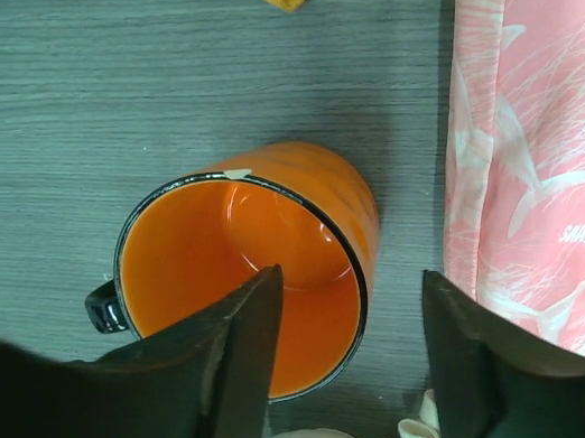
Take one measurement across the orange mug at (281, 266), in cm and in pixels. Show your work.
Physical span ≈ 8.1 cm
Opposite edges: (134, 209), (368, 301)
Span in the image = √((368 - 134)² + (301 - 209)²) = 251 px
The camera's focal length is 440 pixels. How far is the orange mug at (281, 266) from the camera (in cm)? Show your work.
Distance = focal length × physical span / span in the image = 440 × 8.1 / 251 = 14.2 cm
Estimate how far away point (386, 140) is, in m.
0.21
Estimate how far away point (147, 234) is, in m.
0.15
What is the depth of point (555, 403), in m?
0.05
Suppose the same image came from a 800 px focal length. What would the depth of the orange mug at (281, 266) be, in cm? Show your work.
Distance = focal length × physical span / span in the image = 800 × 8.1 / 251 = 25.8 cm
